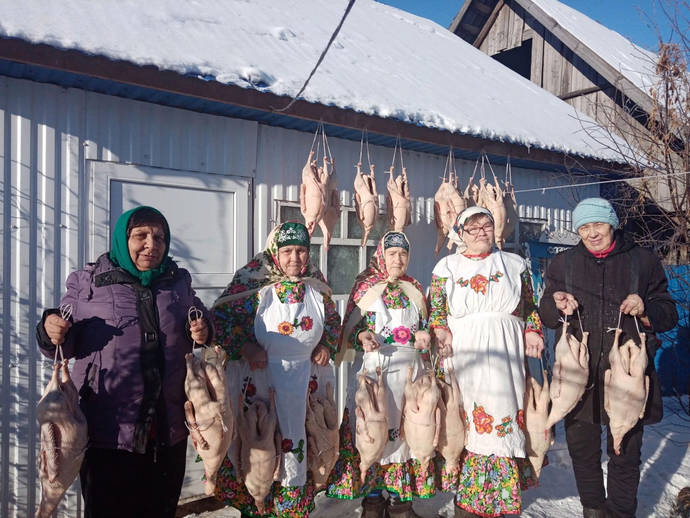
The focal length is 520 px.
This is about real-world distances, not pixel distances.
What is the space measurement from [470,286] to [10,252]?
2.53 meters

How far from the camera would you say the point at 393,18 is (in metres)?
7.55

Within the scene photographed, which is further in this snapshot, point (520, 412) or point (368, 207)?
point (368, 207)

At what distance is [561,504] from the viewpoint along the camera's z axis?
345 centimetres

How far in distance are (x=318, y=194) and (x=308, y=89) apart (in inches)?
29.2

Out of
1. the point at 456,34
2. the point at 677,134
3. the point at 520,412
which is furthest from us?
the point at 456,34

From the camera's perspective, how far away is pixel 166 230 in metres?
2.31

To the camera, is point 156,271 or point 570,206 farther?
point 570,206

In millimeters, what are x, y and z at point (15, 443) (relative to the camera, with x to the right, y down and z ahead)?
(-1803, 1012, 2854)

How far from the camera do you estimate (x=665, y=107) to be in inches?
185

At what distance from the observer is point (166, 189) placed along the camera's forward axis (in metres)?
3.34

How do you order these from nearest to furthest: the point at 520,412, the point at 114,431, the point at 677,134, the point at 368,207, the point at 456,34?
1. the point at 114,431
2. the point at 520,412
3. the point at 368,207
4. the point at 677,134
5. the point at 456,34

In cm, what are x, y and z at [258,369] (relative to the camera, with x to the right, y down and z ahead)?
(-45, 57, 271)

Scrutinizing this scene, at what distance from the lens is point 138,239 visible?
2215 mm

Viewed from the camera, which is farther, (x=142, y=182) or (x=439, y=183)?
(x=439, y=183)

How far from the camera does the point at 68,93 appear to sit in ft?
9.85

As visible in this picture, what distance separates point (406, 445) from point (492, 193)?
7.80ft

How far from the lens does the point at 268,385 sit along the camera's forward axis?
271 cm

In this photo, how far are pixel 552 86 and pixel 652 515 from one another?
6948mm

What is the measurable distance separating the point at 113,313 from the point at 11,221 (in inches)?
45.4

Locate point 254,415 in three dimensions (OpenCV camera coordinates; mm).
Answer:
(-449, 779, 2594)

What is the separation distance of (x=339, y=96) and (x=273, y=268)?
157 centimetres

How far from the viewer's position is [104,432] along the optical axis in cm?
215
